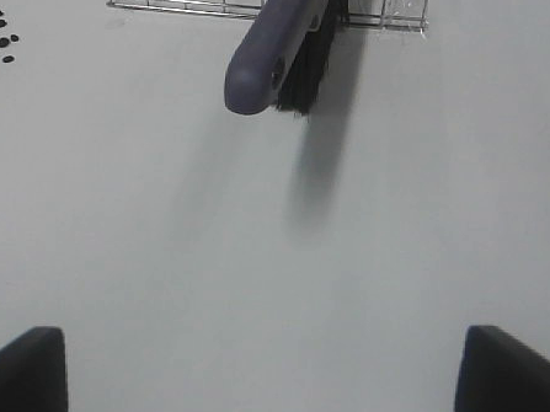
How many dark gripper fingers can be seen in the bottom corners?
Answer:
Two
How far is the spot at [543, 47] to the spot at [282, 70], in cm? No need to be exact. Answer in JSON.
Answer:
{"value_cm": 32}
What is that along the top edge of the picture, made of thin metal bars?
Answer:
It is a wire rack, only partly in view.
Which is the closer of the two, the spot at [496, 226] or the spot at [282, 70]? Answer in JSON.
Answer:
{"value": "spot at [282, 70]"}
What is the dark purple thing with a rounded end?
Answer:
A brush handle
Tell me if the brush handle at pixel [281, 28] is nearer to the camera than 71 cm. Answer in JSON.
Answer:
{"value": true}
